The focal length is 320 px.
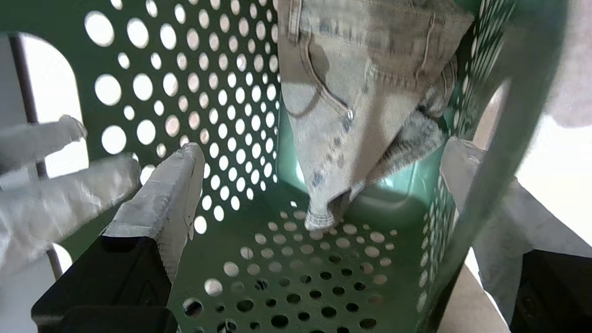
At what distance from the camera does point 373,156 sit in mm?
326

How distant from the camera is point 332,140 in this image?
33.7 centimetres

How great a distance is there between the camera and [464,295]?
0.433 meters

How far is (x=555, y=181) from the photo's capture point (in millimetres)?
361

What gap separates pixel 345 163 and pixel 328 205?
60 mm

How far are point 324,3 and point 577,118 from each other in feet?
0.963

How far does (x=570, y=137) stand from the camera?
34.4 cm

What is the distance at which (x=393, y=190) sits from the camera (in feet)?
1.410

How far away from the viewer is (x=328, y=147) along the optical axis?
342mm

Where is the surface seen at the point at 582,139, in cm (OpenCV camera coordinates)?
(30.8, -2.9, 34.1)

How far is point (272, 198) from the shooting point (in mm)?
428

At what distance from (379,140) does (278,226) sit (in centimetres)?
16.0

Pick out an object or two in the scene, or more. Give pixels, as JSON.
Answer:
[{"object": "perforations", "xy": [137, 32]}]

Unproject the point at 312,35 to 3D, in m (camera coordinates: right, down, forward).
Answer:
(0.017, -0.127, 0.313)

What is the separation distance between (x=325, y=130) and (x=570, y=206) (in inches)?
11.60
